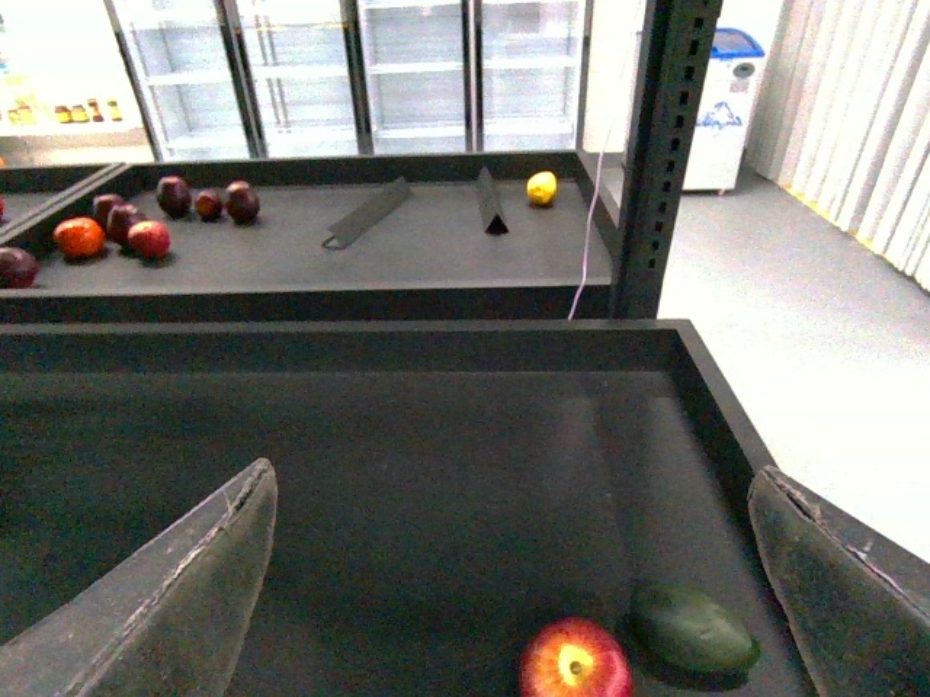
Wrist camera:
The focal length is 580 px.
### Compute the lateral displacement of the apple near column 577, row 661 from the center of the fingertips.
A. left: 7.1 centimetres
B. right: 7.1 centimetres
B

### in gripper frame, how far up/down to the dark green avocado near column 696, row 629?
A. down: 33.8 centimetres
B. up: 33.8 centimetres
A

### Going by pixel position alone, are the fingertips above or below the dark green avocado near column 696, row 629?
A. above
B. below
A

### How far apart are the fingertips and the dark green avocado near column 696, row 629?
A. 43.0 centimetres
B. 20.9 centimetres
A

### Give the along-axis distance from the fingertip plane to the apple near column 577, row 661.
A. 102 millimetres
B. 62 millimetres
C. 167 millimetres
C

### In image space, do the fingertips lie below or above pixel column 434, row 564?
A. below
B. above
B

